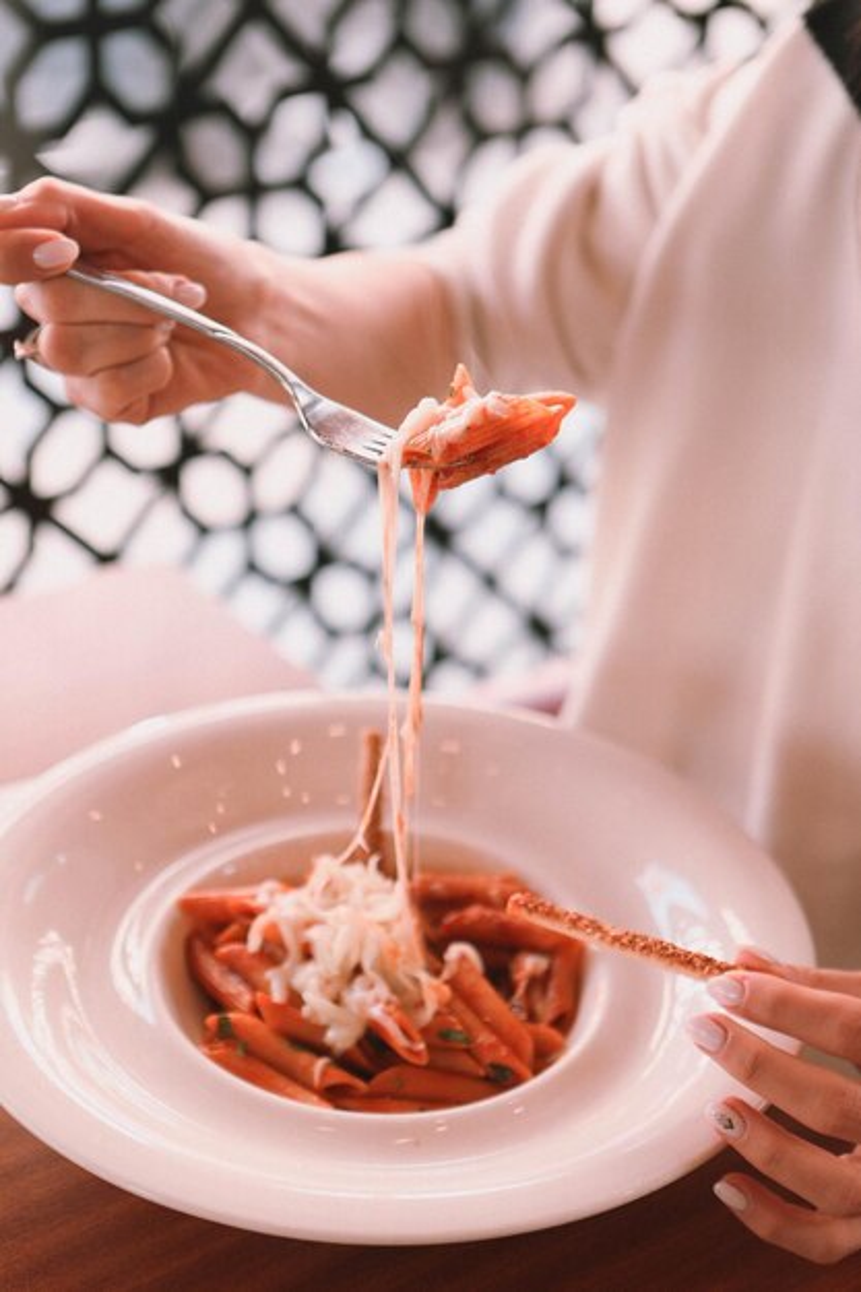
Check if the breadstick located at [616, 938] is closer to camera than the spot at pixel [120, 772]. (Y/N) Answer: Y
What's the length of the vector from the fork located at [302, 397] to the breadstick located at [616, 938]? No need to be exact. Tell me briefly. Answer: Best guess: 0.23 m.
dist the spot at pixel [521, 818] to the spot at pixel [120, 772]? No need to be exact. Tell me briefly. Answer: Looks like 0.17 m.
